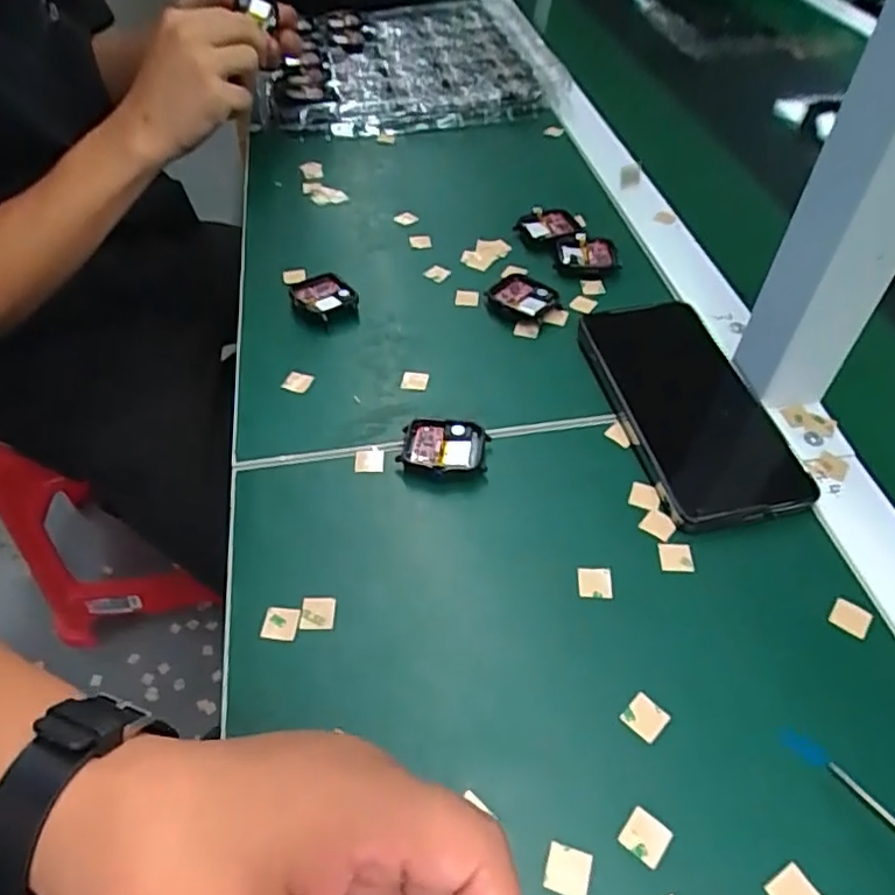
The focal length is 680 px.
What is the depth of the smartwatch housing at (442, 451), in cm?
37.9
